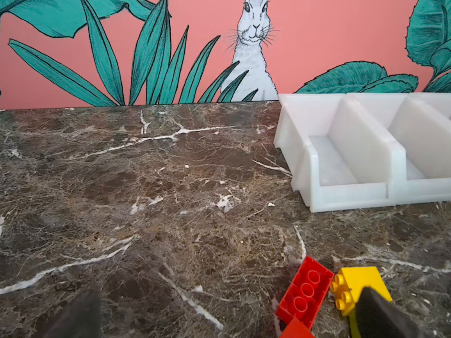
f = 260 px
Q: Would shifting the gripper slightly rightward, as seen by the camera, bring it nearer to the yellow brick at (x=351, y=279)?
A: yes
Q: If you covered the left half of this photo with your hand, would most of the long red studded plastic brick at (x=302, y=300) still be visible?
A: yes
